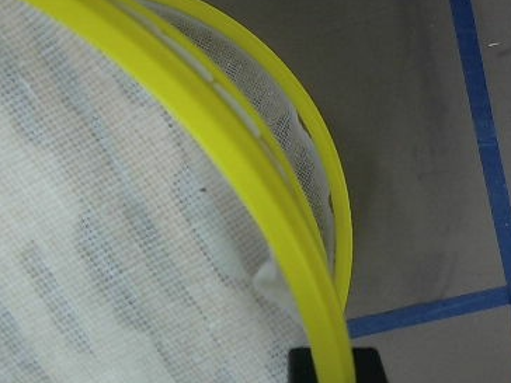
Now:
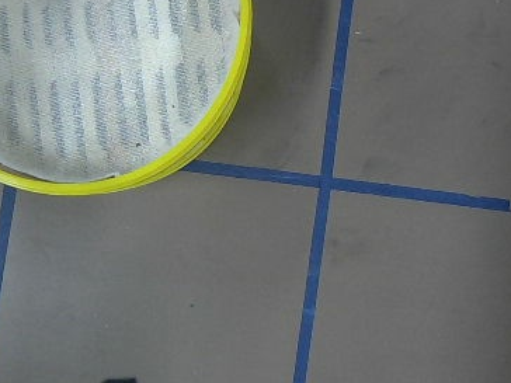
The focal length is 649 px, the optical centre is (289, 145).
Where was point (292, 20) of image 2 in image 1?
[383, 62]
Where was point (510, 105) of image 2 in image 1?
out of view
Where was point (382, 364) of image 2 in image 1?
out of view
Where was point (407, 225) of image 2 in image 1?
out of view
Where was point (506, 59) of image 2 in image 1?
out of view
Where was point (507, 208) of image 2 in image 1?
out of view
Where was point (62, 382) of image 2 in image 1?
out of view
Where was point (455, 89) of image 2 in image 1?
out of view
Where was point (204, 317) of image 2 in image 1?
out of view
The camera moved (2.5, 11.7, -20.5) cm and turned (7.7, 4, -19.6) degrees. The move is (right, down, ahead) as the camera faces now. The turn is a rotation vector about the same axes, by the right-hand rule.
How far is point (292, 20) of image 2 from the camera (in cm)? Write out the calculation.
In image 1: (383, 62)
Lens distortion: small
With the camera's turn undone = (383, 62) rotated by (-7.7, -4, 19.6) degrees = (345, 177)
Parallax in y = 177 - 20 = 157 px
Pixels from centre = 177 - 145 = 32 px
Depth = (focal length · move down - pixels from centre · move ahead) / parallax = (649 · 11.7 - 32 · (-20.5)) / 157 = (7593.3 - (-656)) / 157 = 8249.3 / 157 = 52.5 cm
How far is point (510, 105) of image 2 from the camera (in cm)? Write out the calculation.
In image 1: out of view, so can't triangulate
Depth by eye ≈ 53.7 cm
